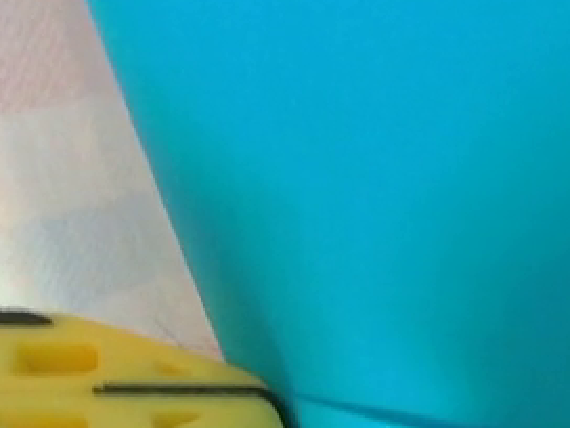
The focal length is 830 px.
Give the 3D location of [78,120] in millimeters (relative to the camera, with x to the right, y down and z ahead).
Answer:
(-31, -14, 135)

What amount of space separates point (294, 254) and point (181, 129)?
24mm

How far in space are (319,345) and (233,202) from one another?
2.1cm

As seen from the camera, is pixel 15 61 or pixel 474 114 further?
pixel 15 61

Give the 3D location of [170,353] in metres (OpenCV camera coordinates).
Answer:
(-0.015, 0.019, 0.115)

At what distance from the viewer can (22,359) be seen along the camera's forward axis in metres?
0.113

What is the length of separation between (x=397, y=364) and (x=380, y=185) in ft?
0.065

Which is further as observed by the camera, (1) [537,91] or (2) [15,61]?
(2) [15,61]

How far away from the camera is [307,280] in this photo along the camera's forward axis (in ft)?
0.315

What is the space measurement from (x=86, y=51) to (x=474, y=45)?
7.4cm

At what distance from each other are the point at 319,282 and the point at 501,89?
0.037 metres

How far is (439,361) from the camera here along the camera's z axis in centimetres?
8.0

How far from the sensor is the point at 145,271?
13.3cm

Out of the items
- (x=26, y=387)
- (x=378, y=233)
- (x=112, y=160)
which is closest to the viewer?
(x=378, y=233)

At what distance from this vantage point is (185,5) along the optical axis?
100 mm

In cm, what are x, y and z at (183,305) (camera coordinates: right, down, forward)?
(-1.5, 1.4, 12.6)

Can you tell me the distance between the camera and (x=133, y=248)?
13.3 centimetres

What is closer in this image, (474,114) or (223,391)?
(474,114)

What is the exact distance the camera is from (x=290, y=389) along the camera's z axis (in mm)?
108

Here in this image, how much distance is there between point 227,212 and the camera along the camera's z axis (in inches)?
4.19

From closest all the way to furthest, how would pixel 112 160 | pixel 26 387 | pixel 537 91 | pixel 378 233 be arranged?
pixel 537 91 → pixel 378 233 → pixel 26 387 → pixel 112 160

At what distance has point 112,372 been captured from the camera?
0.356 ft
